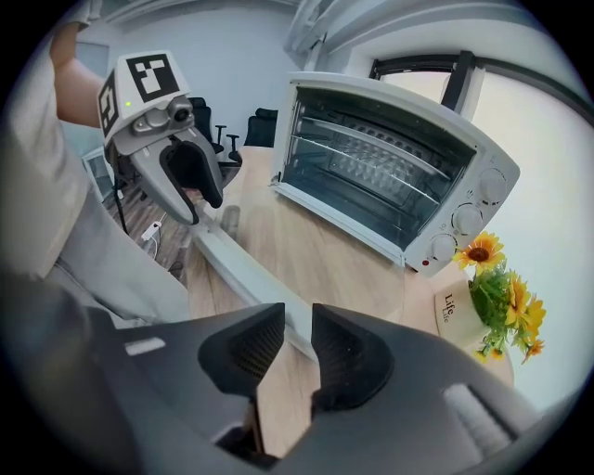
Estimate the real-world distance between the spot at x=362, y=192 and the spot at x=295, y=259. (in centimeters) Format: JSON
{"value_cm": 36.3}
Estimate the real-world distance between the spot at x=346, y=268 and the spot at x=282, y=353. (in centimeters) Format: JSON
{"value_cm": 15.8}
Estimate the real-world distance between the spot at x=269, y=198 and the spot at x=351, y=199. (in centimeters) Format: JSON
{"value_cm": 23.4}
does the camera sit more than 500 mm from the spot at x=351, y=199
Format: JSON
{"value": false}
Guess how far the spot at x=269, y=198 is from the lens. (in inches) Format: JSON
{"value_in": 12.9}
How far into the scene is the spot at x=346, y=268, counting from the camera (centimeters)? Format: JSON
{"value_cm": 22.6}
